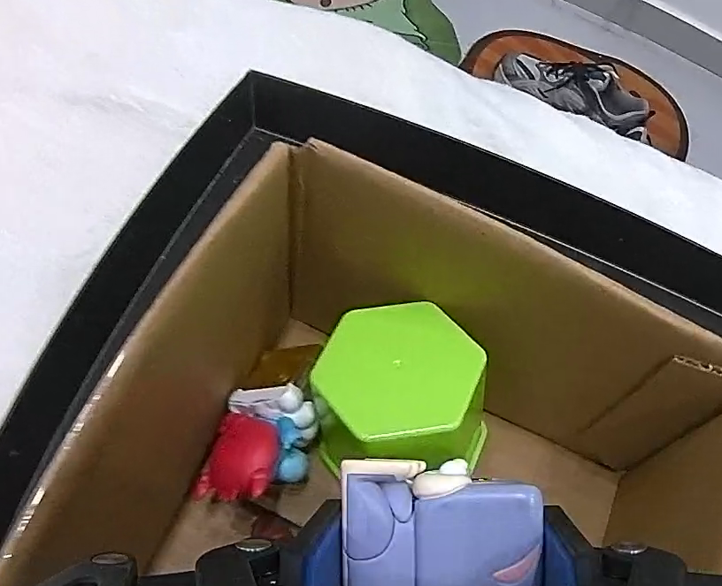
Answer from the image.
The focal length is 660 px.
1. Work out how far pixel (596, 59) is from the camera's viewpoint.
1.108 m
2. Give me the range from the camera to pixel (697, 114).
1.108 m
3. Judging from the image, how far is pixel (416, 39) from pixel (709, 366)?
0.993 m
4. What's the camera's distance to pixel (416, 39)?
1.055 m
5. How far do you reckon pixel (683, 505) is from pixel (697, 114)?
1.151 m
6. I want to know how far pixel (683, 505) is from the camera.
0.175 m
